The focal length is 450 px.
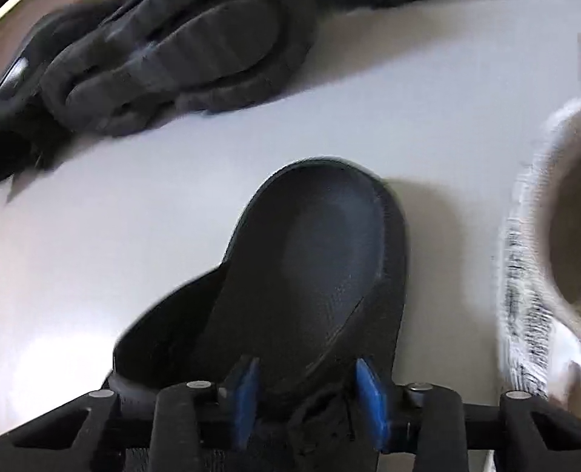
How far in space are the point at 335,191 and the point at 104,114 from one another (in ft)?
0.874

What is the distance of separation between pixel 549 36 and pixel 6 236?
0.550m

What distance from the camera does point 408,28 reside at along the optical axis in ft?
1.049

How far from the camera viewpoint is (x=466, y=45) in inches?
11.44

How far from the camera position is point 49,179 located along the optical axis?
17.14 inches

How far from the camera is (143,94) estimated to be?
1.166 ft

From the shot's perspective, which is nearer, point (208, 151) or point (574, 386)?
point (574, 386)

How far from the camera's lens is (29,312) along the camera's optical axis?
1.176ft

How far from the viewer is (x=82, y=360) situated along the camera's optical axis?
30.5 cm

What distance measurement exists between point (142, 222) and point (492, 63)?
285mm

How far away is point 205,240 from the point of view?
304mm

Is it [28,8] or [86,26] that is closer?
[86,26]

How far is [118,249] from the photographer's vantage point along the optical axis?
0.338m

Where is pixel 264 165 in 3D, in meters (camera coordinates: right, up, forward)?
(-0.018, 0.049, 0.312)

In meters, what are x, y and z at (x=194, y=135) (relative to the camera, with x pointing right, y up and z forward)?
(-0.079, 0.083, 0.358)

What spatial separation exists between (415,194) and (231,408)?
193mm

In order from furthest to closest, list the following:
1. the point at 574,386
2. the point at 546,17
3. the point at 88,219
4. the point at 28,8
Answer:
the point at 28,8, the point at 88,219, the point at 546,17, the point at 574,386

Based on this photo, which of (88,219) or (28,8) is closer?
(88,219)

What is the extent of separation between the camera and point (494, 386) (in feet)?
0.637

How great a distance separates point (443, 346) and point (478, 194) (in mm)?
89

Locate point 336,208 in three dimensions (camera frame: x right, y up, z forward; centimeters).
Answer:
(2.1, 1.3, 21.0)

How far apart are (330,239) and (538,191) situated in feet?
0.326

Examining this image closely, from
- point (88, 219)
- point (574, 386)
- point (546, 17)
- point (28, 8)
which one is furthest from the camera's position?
point (28, 8)
